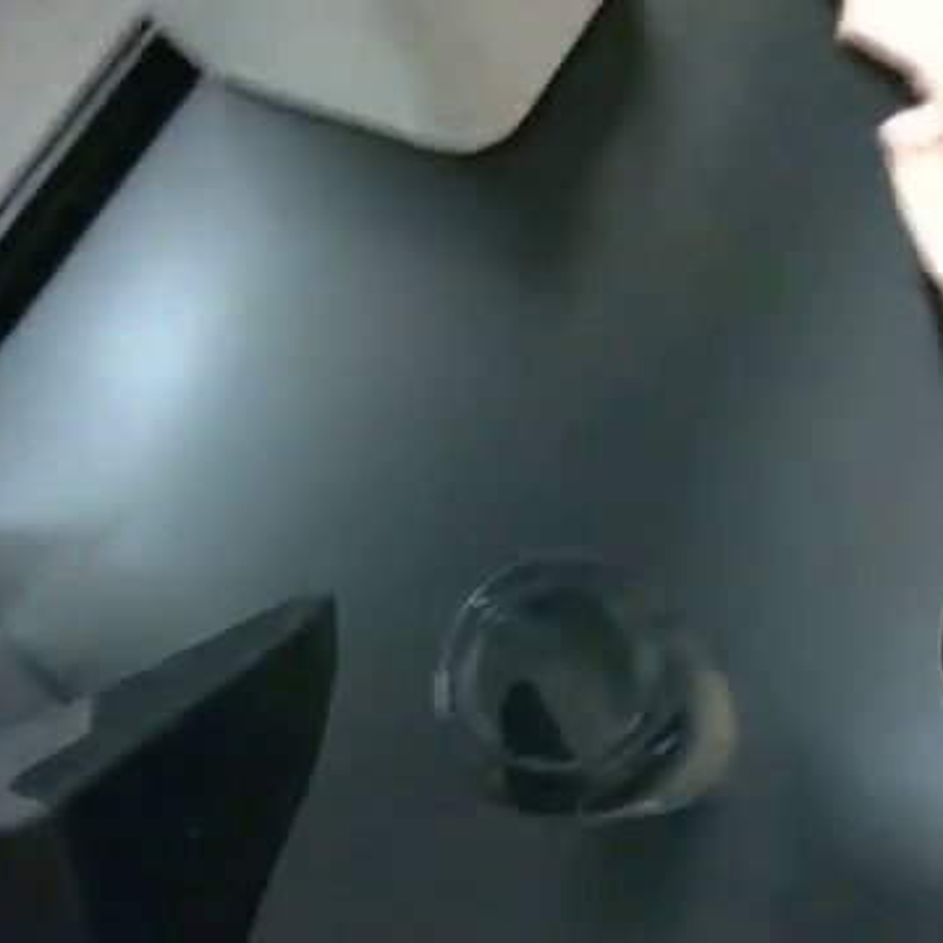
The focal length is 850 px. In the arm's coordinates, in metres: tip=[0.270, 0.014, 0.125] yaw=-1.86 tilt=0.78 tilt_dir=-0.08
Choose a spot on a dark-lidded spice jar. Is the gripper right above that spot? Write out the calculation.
Dark-lidded spice jar: pixel (585, 687)
Going straight down, the gripper lands at: (669, 670)
Offset right in the image: about -0.013 m
Offset up in the image: about -0.002 m
Image right, in the arm's axes = (cos(yaw), sin(yaw)) = (cos(-1.86), sin(-1.86)) = (-0.285, -0.958)
Image up, in the arm's axes = (-sin(yaw), cos(yaw)) = (0.958, -0.285)
Move = offset right * image right + offset up * image up = -0.013 * (-0.285, -0.958) + (-0.002) * (0.958, -0.285) = (0.002, 0.013) m
New position = tip + move = (0.270, 0.014) + (0.002, 0.013) = (0.272, 0.027) m
Distance to move = sqrt(0.002^2 + 0.013^2) = 0.013 m
Lined up (within 0.02 m)? 0.013 < 0.02, so yes
